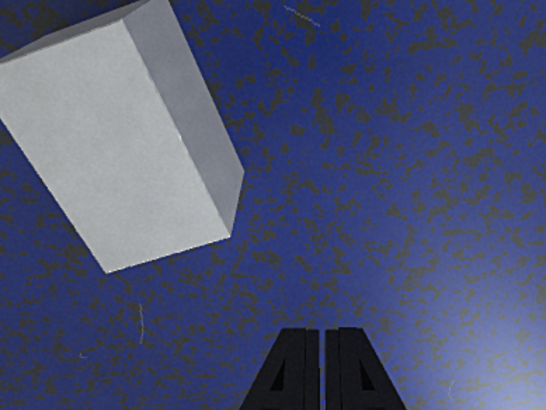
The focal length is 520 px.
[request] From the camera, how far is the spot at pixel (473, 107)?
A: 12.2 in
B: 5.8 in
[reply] B: 5.8 in
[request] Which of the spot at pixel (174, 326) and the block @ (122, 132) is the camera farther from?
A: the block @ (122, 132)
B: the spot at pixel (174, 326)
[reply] B: the spot at pixel (174, 326)
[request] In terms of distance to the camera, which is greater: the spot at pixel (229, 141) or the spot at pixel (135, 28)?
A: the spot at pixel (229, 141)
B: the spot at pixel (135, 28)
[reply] A: the spot at pixel (229, 141)
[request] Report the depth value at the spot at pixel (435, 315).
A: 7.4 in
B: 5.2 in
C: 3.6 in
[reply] A: 7.4 in
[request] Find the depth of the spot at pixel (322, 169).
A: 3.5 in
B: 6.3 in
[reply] B: 6.3 in
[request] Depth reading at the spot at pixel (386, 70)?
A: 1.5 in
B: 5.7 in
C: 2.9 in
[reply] B: 5.7 in
